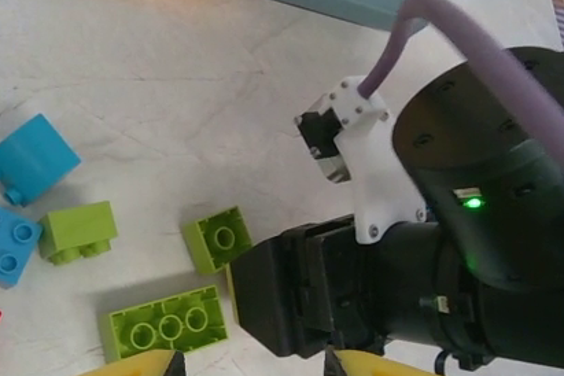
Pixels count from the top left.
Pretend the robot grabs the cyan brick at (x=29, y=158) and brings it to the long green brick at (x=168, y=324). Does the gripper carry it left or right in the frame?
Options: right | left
right
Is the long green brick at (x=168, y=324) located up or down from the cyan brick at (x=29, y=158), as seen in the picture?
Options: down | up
down
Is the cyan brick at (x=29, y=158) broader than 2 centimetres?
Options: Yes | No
Yes
